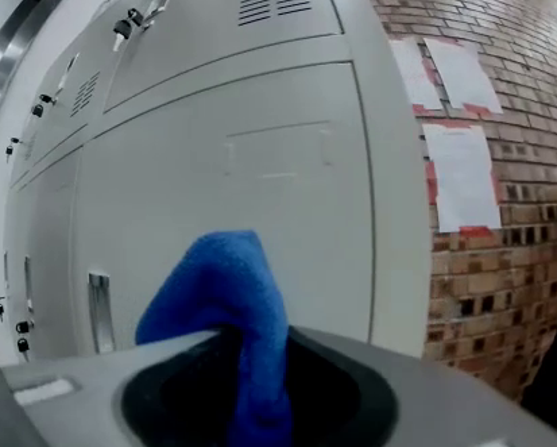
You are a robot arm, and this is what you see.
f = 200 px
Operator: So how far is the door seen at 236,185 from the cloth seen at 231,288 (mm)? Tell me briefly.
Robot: Going straight from the door seen at 236,185 to the cloth seen at 231,288 covers 63 mm.
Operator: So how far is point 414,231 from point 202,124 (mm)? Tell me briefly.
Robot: Going straight from point 414,231 to point 202,124 covers 152 mm.
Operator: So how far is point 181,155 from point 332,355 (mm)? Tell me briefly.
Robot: Going straight from point 181,155 to point 332,355 covers 152 mm.
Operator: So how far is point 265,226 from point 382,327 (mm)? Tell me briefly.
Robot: Going straight from point 265,226 to point 382,327 covers 87 mm.
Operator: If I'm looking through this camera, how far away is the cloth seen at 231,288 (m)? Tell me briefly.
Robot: The distance from the camera to the cloth seen at 231,288 is 0.092 m.
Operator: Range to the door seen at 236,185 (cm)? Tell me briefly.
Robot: The distance between the lens and the door seen at 236,185 is 12.3 cm.
